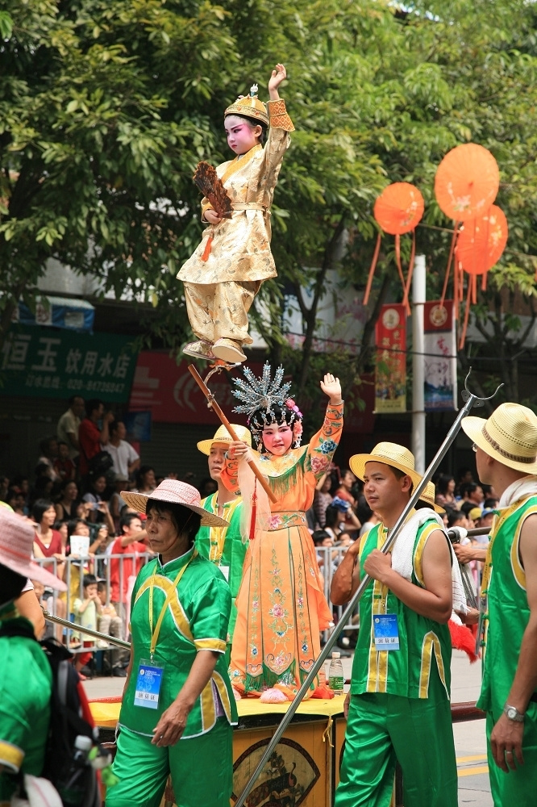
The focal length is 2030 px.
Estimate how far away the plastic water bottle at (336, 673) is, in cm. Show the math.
Edge pixels: (337, 651), (335, 694)
Real size ~ 25.2 cm
Size in the image = sqrt((337 - 335)**2 + (694 - 651)**2) = 43 px
Depth = focal length * real size / size in the image = 2030 * 25.2 / 43 = 1189.7 cm
